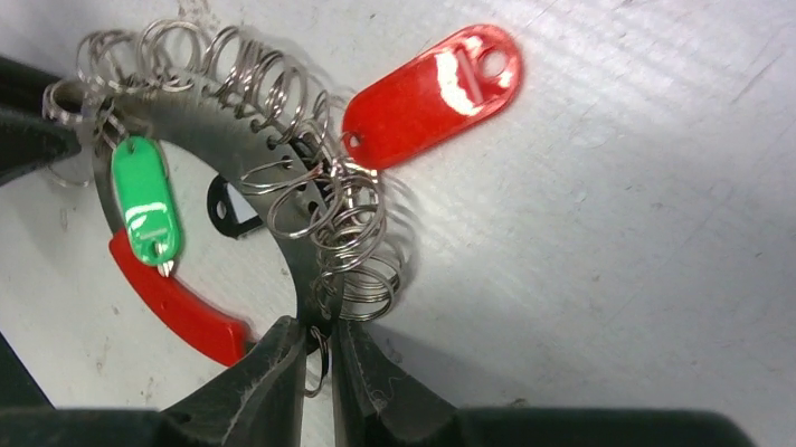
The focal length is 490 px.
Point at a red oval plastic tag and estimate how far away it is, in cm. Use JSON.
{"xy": [454, 86], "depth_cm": 11.8}
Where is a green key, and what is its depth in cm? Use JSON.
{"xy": [138, 168], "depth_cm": 18.2}
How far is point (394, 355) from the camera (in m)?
0.14
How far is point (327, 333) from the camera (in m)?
0.15
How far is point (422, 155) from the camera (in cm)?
12.9
